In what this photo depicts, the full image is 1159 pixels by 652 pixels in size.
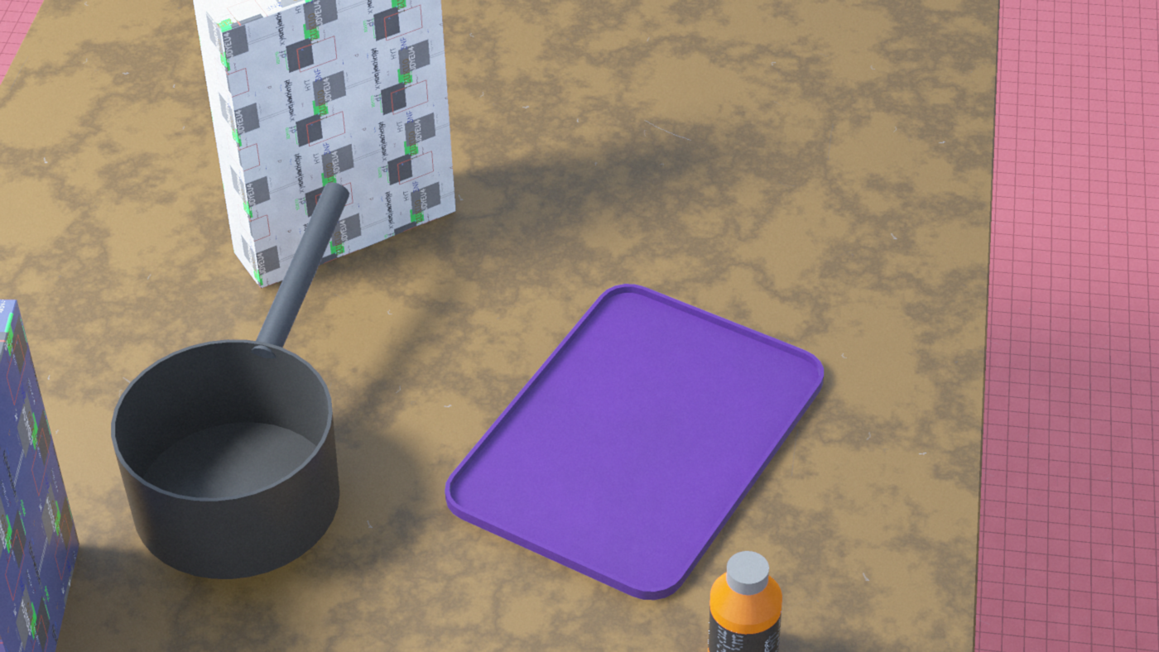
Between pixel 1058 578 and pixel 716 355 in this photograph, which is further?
pixel 1058 578

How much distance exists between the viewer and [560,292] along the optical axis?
2.038 meters

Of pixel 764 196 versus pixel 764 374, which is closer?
pixel 764 374

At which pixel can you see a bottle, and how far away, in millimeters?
[745, 607], 1682 millimeters

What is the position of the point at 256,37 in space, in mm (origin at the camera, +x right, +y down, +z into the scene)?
(-257, -230, 1870)

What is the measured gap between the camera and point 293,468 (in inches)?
74.50

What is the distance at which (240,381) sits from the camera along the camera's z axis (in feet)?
6.224

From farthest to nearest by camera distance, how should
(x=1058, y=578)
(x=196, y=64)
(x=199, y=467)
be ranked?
1. (x=1058, y=578)
2. (x=196, y=64)
3. (x=199, y=467)

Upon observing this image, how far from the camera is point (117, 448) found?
178.8 cm

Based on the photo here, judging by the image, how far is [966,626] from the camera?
1774 mm

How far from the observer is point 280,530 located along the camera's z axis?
5.892ft

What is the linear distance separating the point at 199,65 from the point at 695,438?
2.225 feet

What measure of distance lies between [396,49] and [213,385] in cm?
31.8

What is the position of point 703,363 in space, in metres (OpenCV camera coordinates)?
(0.104, 0.032, 1.970)

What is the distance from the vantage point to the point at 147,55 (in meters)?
2.282

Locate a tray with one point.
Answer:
(636, 440)

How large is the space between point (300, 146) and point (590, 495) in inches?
15.24

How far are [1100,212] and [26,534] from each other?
2.144 m

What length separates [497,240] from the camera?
2.087 m
